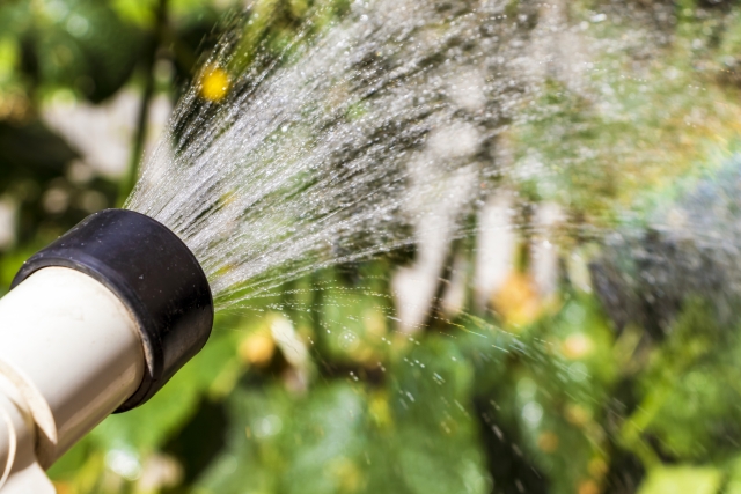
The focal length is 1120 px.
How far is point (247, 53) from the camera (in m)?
0.452
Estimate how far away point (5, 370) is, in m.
0.294
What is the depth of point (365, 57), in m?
0.435
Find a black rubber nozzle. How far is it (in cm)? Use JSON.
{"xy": [139, 286], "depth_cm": 30.5}
